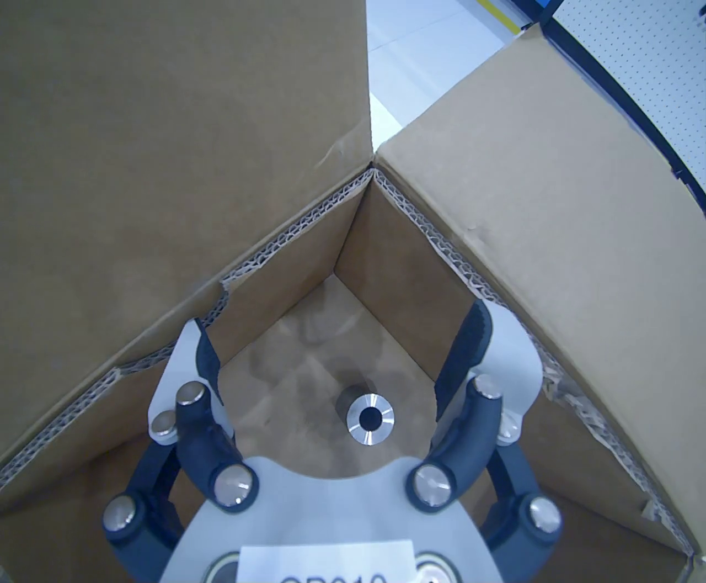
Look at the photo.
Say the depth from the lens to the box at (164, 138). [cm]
Roughly 6.5 centimetres.
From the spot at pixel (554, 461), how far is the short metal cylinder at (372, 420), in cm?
~13.8 centimetres
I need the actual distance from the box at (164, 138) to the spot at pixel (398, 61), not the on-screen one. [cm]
approx 163.5 centimetres
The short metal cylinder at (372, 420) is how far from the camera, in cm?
20.9 centimetres, roughly.
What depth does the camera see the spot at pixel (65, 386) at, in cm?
It's roughly 9.1 centimetres from the lens.
